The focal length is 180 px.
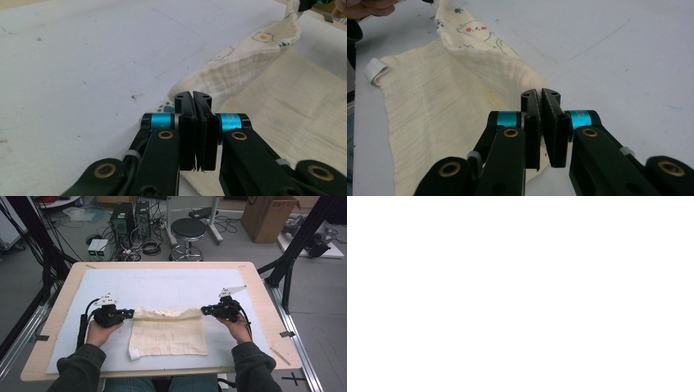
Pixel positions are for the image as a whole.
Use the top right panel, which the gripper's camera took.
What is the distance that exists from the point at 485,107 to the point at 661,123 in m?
0.174

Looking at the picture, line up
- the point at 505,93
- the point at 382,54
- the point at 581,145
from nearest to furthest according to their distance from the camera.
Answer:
1. the point at 581,145
2. the point at 505,93
3. the point at 382,54

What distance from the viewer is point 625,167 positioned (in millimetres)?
51

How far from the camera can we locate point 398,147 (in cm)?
20.0

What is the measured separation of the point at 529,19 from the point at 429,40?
18.5cm

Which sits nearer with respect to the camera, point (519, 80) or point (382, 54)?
point (519, 80)

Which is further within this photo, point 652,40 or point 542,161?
point 652,40

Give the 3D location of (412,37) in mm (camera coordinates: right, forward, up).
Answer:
(-210, 346, 119)

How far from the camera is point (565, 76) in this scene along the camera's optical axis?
0.690 feet

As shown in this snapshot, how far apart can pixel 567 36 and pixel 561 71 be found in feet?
0.224

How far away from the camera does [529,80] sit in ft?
0.477

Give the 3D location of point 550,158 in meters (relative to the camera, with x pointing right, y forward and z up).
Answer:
(0.014, 0.085, -0.029)

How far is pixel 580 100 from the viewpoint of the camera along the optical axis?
7.38 inches

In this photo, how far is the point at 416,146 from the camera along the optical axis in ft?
0.641

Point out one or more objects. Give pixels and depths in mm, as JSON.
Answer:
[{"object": "cloth", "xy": [441, 106], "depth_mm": 222}]

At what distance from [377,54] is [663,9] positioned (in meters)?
0.481

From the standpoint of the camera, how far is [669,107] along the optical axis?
16.4 cm

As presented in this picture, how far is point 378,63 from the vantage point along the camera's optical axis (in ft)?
0.907
